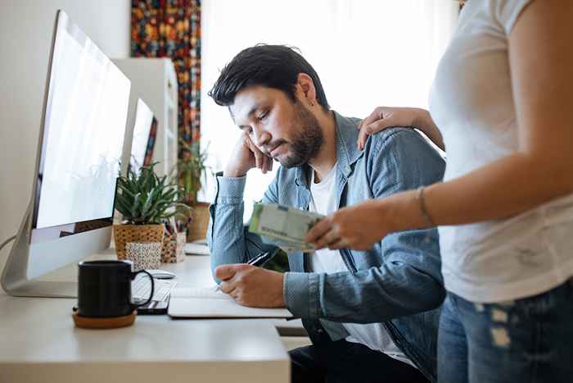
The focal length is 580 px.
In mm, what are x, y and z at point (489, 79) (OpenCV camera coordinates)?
(271, -148, 773)

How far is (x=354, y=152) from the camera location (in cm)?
141

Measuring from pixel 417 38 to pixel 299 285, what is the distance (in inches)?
153

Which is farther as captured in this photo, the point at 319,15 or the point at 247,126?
the point at 319,15

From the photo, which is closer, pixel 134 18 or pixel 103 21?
pixel 103 21

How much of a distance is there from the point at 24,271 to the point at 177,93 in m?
3.30

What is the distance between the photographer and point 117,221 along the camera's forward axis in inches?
101

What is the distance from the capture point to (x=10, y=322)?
97 centimetres

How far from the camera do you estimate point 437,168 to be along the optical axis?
1260mm

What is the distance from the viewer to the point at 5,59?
4.78ft

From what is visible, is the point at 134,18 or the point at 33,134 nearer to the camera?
the point at 33,134

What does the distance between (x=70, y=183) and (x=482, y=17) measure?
3.02 feet

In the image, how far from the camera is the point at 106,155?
1646 mm

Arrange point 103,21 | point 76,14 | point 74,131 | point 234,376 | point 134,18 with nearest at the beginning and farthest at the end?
point 234,376 → point 74,131 → point 76,14 → point 103,21 → point 134,18

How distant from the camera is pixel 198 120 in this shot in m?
4.48

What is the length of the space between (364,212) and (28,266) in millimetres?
679

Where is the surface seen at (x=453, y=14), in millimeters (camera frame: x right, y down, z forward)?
(1320, -1394, 4570)

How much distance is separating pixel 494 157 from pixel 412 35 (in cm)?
404

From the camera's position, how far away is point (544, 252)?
734 mm

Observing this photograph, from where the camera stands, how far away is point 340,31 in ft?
14.7

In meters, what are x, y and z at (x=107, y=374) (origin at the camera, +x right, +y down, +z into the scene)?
(-0.23, 0.23, 0.73)

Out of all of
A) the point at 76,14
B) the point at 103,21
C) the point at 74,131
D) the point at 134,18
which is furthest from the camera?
the point at 134,18

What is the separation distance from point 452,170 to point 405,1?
4047mm
